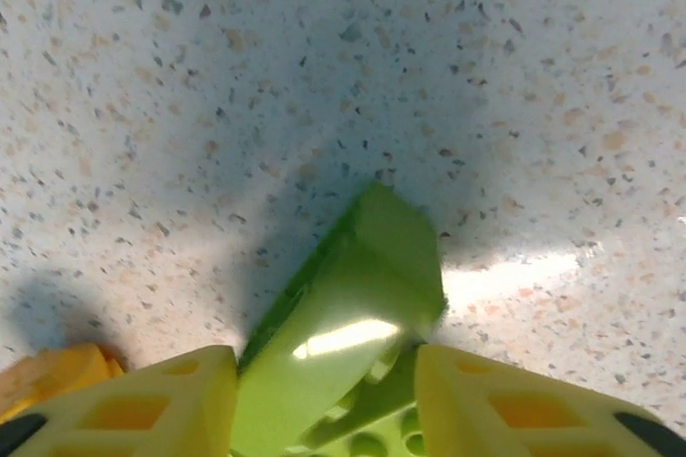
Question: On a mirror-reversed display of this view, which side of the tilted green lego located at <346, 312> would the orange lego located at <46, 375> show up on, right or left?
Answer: right

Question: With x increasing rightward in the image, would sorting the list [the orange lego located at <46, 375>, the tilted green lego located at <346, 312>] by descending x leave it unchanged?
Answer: no

